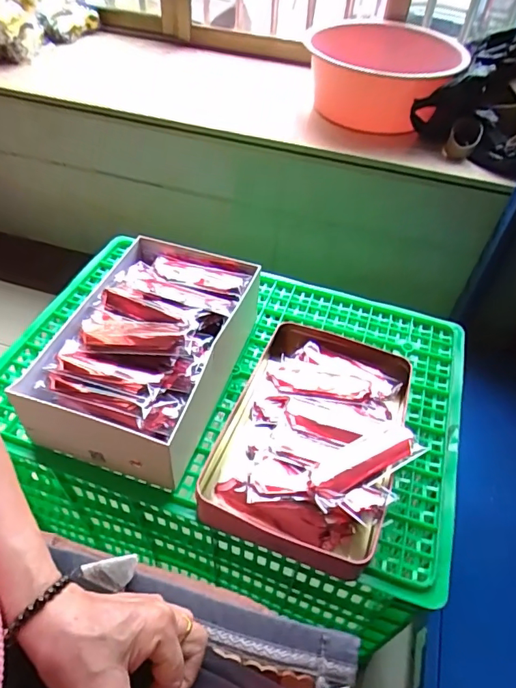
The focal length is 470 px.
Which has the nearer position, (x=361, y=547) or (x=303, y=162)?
(x=361, y=547)

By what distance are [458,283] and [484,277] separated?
143mm

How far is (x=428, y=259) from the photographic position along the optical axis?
3.757 ft

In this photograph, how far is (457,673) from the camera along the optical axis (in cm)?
77.5

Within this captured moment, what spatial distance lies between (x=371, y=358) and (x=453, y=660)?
1.797 ft

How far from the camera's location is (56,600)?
0.279 meters

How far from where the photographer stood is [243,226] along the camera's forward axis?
1.275 meters

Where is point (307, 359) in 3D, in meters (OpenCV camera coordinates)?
(0.072, 0.023, 0.690)

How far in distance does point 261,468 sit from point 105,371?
8.77 inches

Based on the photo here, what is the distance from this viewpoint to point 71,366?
572mm

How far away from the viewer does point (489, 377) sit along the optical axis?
3.220 ft

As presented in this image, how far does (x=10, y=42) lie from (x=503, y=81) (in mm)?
1200

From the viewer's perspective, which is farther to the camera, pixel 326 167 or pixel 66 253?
pixel 66 253

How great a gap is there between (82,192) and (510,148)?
109.0 cm

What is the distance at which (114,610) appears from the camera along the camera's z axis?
28.8 centimetres

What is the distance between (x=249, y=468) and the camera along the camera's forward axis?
1.877 feet

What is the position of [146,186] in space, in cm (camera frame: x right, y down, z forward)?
(-29.5, -41.8, 124.6)

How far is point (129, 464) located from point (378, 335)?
437 mm

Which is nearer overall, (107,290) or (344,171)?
(107,290)

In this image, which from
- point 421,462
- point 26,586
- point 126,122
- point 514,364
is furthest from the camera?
point 126,122

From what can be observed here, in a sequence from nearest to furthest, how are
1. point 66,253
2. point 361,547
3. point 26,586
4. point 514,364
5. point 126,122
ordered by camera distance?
point 26,586, point 361,547, point 514,364, point 126,122, point 66,253

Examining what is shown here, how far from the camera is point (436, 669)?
0.789m

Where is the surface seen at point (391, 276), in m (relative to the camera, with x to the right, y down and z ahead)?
(0.349, -0.177, 1.231)
